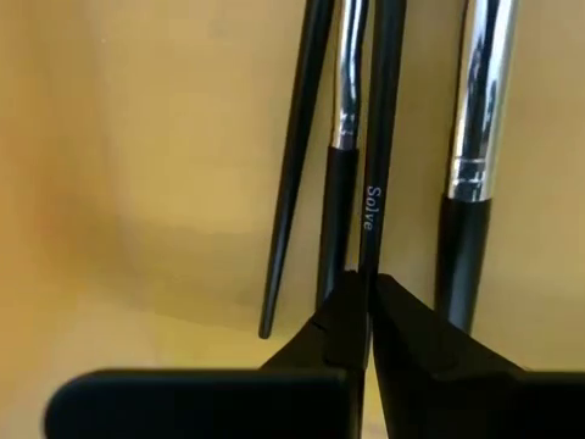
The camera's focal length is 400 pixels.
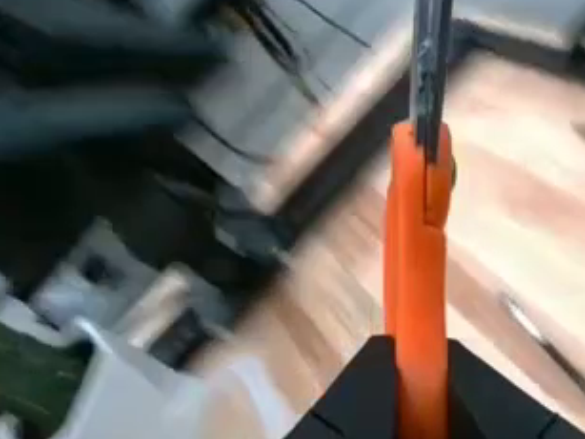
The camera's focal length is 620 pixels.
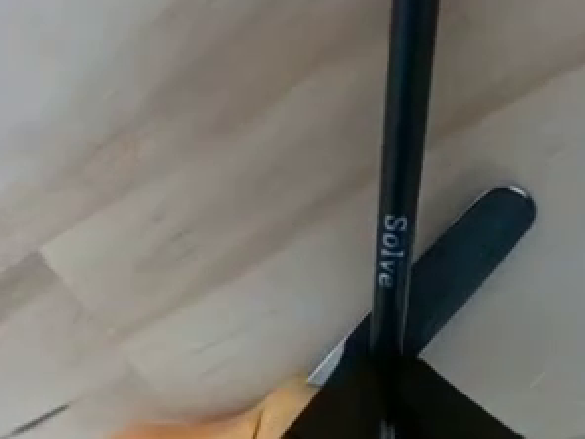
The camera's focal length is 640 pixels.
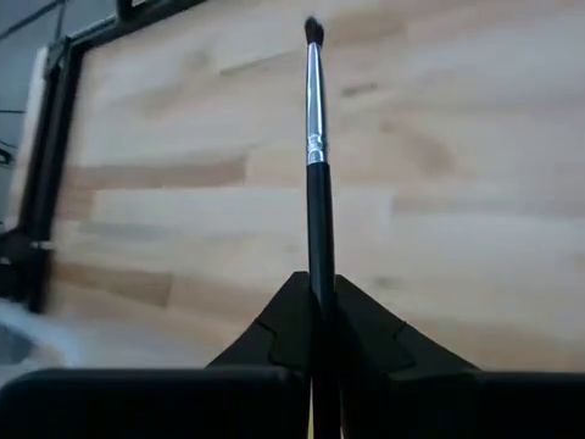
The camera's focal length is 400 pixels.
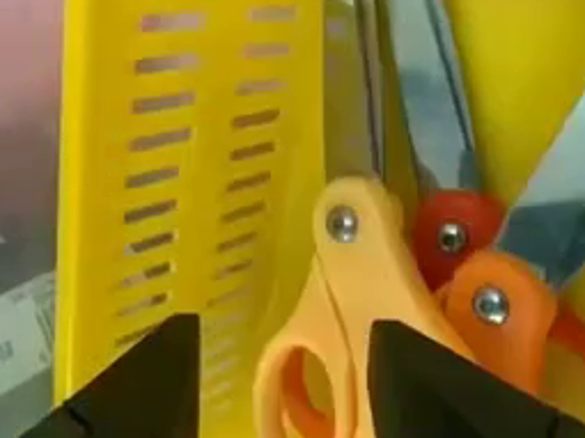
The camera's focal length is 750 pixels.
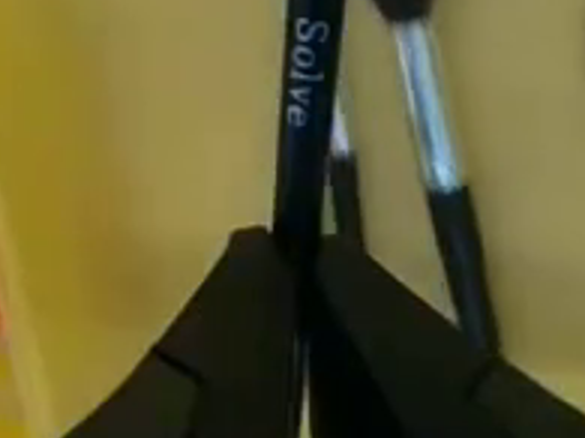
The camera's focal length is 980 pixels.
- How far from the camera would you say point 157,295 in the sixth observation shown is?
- Approx. 319 mm
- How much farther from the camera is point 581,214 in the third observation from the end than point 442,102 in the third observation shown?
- 147 mm
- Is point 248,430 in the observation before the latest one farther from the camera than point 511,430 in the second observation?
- Yes
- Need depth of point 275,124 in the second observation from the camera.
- Approx. 2892 mm
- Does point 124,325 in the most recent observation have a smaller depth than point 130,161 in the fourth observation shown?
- Yes
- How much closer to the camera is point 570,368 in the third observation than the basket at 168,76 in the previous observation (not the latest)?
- 24 mm
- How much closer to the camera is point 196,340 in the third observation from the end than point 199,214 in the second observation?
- 258 mm
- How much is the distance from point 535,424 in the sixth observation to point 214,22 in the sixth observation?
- Approx. 215 mm
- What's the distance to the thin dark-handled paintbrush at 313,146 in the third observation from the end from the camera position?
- Approx. 103 mm
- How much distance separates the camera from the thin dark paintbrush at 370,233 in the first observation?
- Approx. 99 mm
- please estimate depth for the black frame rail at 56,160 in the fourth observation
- Approx. 595 mm
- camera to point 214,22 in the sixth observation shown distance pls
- Approx. 268 mm
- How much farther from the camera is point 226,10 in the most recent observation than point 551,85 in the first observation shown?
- 182 mm
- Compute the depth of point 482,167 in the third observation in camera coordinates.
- Approx. 91 mm
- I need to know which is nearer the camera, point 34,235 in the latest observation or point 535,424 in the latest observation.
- Point 535,424 in the latest observation
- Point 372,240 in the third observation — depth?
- Approx. 99 mm
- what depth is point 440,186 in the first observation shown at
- Approx. 99 mm
